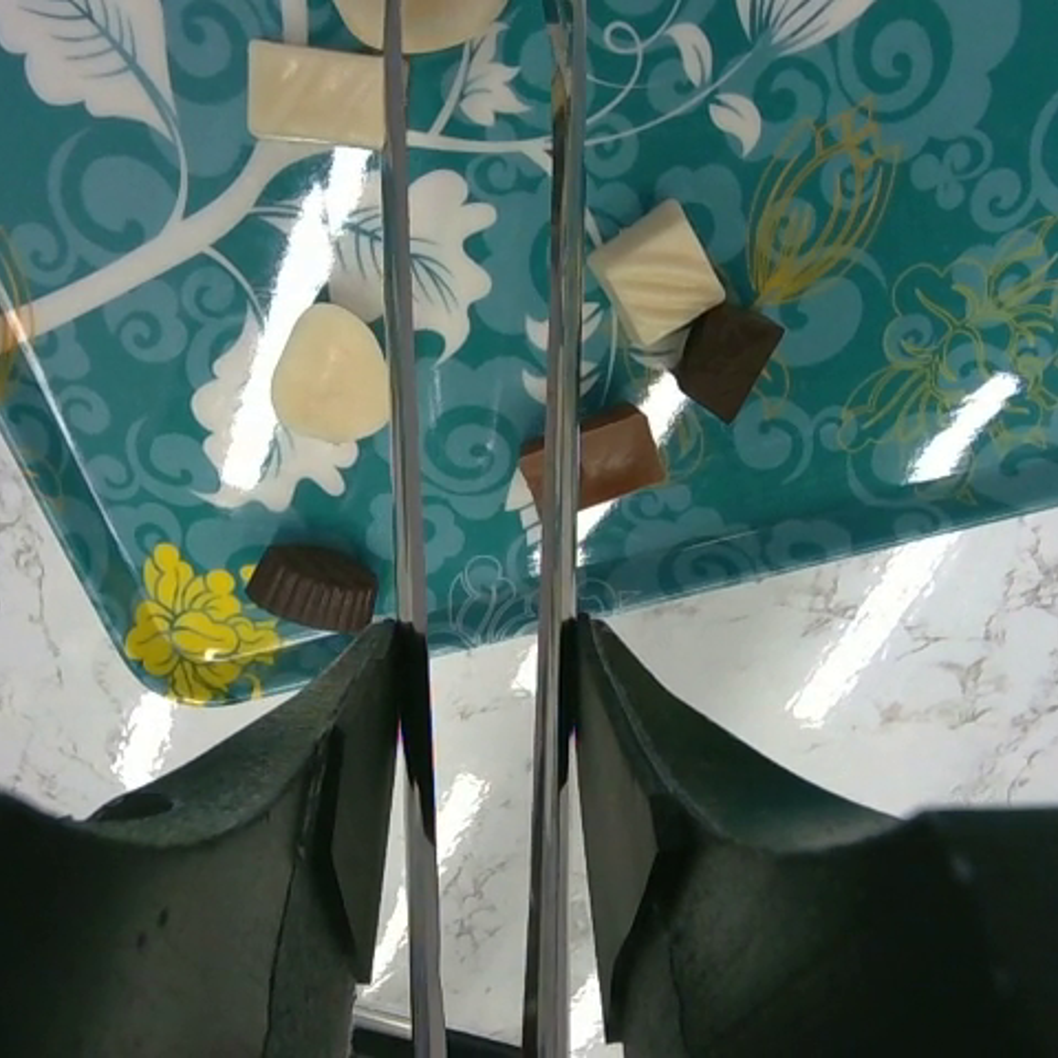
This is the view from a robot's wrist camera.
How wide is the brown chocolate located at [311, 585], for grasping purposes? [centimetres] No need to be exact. around 2 cm
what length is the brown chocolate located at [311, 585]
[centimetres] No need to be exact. around 3 cm
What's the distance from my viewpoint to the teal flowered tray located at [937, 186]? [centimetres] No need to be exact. around 22 cm
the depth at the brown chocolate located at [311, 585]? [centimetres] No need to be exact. around 24 cm
